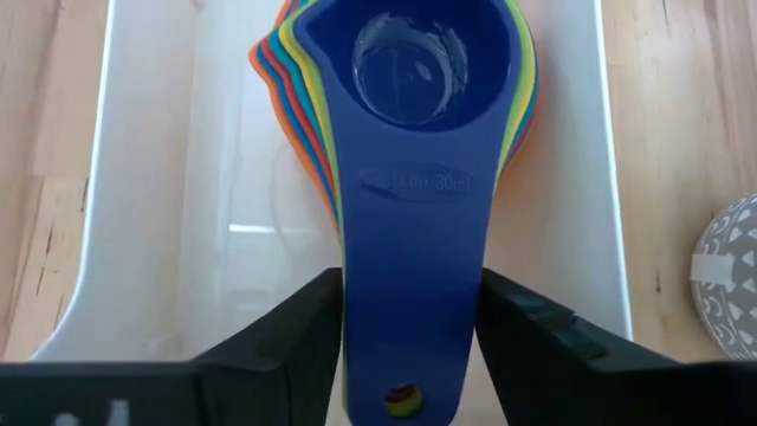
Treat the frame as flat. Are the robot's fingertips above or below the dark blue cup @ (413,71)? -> Below.
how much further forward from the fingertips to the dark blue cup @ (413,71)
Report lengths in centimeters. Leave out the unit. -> 2.6
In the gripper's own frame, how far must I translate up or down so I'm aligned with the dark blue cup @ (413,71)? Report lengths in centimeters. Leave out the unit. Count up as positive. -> 5.6
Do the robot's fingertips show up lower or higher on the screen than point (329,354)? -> Higher.
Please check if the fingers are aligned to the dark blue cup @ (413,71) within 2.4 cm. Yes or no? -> No.
